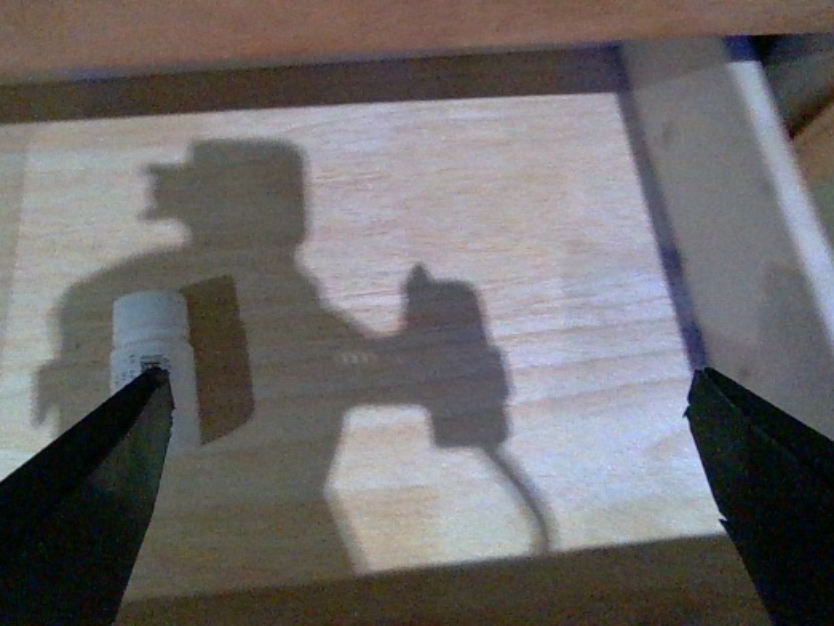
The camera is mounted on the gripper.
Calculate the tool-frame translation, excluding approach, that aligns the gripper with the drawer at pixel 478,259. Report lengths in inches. right by 1.4 in, down by 2.7 in
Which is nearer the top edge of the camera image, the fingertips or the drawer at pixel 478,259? the drawer at pixel 478,259
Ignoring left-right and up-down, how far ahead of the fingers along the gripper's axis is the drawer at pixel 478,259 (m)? roughly 0.154 m
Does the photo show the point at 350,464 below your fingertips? yes
